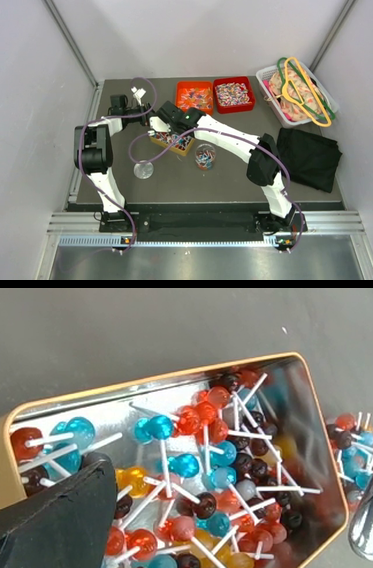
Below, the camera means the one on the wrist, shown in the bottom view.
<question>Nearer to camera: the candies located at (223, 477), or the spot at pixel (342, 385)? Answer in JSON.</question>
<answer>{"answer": "candies located at (223, 477)"}</answer>
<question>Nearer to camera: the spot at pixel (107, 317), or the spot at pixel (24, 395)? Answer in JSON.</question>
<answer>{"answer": "spot at pixel (24, 395)"}</answer>
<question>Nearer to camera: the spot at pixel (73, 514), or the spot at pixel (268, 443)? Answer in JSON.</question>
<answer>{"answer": "spot at pixel (73, 514)"}</answer>
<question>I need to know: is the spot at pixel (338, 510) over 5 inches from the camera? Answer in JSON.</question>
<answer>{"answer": true}</answer>
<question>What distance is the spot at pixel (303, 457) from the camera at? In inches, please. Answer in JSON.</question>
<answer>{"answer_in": 11.8}</answer>
